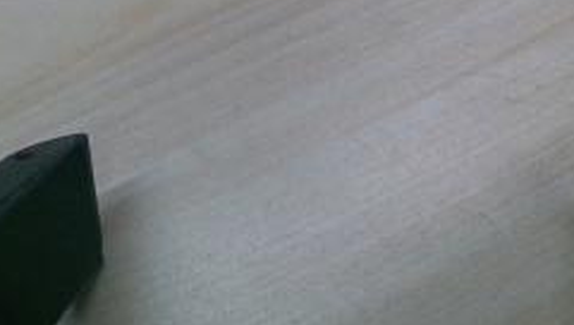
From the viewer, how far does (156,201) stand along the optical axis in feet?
0.357

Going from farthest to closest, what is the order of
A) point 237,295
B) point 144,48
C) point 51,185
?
point 144,48, point 237,295, point 51,185

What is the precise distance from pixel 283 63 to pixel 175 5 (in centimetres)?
3.1

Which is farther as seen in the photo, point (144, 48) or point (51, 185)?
point (144, 48)

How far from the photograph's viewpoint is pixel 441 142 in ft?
0.368

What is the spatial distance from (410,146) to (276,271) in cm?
3.9

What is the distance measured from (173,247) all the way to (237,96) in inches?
1.40

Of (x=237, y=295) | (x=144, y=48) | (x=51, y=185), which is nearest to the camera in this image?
(x=51, y=185)

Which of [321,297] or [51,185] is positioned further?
[321,297]

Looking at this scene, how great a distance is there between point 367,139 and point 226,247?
0.123 feet

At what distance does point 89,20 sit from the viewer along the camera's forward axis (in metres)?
0.125

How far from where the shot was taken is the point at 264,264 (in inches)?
4.08

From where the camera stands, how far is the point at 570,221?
10.6cm

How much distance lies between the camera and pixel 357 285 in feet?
0.336

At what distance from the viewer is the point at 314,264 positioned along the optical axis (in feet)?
0.341

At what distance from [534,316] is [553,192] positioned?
26 millimetres

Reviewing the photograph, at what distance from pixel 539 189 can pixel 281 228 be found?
5.5 centimetres

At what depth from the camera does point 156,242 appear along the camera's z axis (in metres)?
0.106

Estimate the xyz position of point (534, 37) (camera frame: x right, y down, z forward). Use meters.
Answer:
(0.060, -0.030, 0.122)

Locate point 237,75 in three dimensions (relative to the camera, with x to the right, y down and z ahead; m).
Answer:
(-0.011, -0.020, 0.119)

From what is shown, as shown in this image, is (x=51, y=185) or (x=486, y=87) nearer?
(x=51, y=185)

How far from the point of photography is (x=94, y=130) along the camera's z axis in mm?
114

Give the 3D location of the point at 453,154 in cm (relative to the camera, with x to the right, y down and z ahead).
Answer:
(3.6, -0.2, 11.1)
